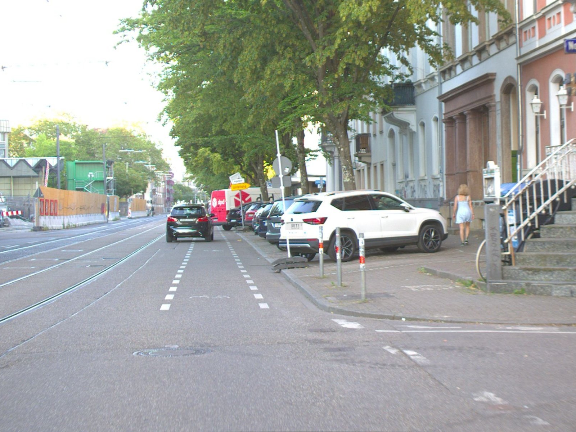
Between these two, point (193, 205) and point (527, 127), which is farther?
point (193, 205)

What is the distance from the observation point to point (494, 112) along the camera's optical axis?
38.0 meters

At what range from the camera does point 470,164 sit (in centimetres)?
3998

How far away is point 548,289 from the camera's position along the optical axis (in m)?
16.7

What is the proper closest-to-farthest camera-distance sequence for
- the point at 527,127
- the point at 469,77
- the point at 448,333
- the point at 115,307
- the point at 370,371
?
the point at 370,371 < the point at 448,333 < the point at 115,307 < the point at 527,127 < the point at 469,77

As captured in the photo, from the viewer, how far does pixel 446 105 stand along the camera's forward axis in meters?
44.1

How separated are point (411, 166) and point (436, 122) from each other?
6569mm

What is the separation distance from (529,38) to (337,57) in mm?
6594

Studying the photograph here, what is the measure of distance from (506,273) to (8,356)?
7830 mm

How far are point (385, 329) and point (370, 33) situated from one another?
14950 millimetres

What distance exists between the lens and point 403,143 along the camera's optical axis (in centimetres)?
5604

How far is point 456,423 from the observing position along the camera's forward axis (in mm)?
8261

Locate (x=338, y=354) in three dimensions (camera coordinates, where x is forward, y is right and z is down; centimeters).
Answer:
(1205, 50, 134)

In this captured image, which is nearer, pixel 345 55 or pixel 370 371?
pixel 370 371

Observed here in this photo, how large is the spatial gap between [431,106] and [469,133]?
7286 mm

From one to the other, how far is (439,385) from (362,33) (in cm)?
1892

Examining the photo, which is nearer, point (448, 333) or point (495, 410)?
point (495, 410)

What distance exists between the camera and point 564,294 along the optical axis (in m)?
16.5

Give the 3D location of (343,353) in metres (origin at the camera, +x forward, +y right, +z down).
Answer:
(12.20, 0.55, 1.35)

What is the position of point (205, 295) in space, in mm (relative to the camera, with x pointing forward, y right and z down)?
(20196, -1347, 1282)

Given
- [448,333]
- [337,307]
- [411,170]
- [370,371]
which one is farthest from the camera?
[411,170]

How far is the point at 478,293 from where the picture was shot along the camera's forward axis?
1787cm

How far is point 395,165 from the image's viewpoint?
187 feet
